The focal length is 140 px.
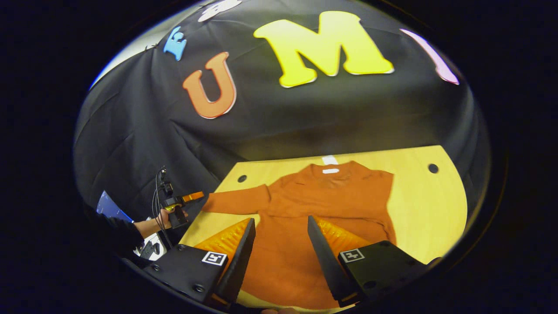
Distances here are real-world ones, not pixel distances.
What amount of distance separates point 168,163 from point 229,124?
0.567 meters

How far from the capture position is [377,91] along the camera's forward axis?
0.966 feet

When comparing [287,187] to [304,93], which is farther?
[287,187]

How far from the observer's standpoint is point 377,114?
354 mm

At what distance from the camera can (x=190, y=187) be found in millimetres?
828

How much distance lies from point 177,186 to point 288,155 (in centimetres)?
79.0

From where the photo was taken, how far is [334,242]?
89mm

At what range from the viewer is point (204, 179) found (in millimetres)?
882

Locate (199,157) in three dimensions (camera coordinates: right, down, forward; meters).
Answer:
(-0.529, -0.024, 0.812)

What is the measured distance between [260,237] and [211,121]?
0.581 metres

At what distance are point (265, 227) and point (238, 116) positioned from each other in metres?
0.479

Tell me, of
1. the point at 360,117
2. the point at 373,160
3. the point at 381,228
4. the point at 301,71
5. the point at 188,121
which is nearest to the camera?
the point at 381,228

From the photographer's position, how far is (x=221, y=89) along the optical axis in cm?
45.0

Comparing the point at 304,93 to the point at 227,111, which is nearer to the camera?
the point at 304,93

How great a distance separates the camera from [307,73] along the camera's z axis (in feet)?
1.105

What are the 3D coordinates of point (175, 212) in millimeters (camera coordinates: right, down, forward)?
(-377, 210, 364)

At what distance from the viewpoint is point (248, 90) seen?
1.418ft

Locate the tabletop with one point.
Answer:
[433,168]
